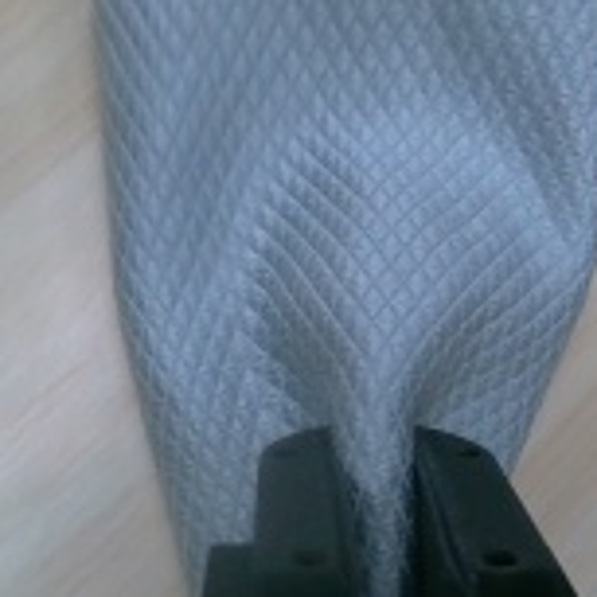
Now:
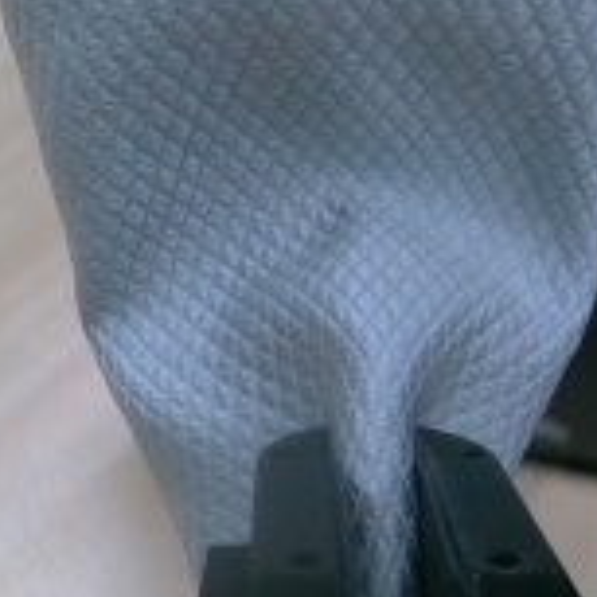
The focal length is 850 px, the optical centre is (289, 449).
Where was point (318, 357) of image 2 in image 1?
moved
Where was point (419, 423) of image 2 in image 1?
moved
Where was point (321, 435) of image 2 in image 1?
moved
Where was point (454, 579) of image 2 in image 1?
on the gripper
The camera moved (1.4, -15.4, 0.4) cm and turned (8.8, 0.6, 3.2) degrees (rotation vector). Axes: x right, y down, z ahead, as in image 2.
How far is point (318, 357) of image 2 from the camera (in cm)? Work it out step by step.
Match in image 1: it moved, so can't triangulate
Depth: about 9.8 cm
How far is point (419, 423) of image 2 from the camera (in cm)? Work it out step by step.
Match in image 1: it moved, so can't triangulate
Depth: about 10.0 cm
